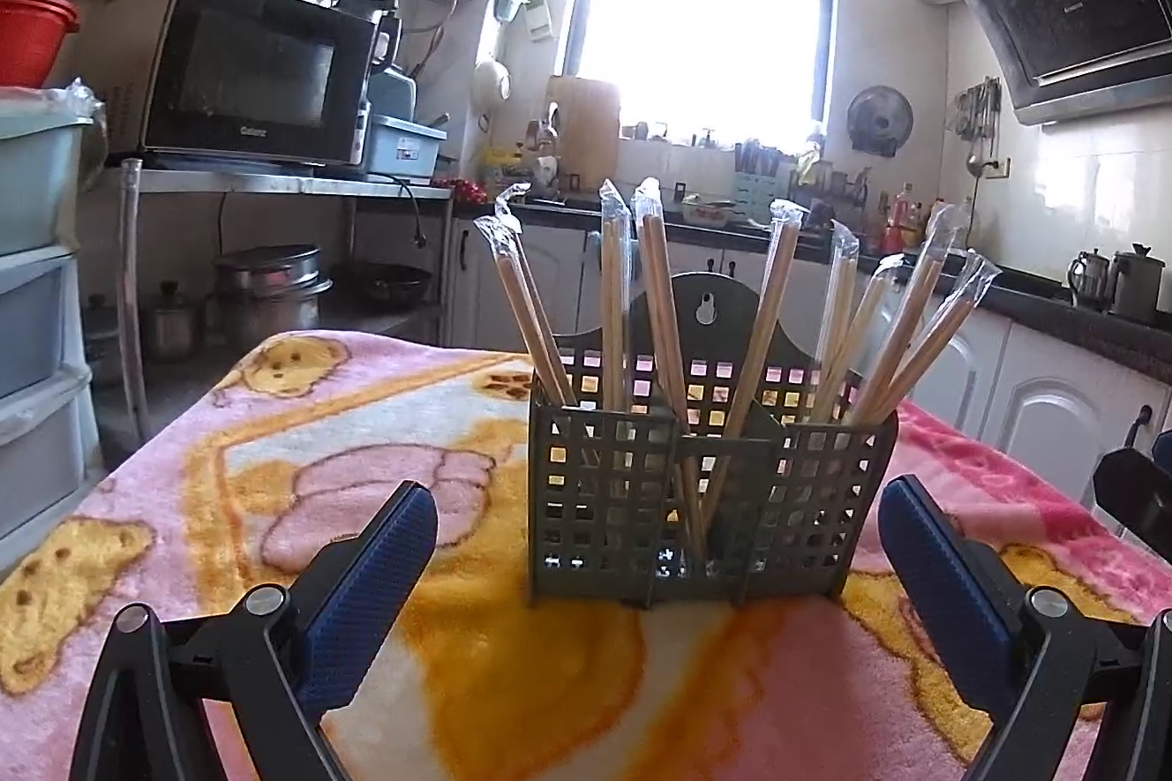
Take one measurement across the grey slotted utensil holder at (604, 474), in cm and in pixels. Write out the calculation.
Real span ~ 17.7 cm
Opposite edges: (713, 274), (713, 598)
Span in the image = 598 - 274 = 324 px
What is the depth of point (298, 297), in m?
0.867
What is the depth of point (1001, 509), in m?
0.359
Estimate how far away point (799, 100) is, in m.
2.118
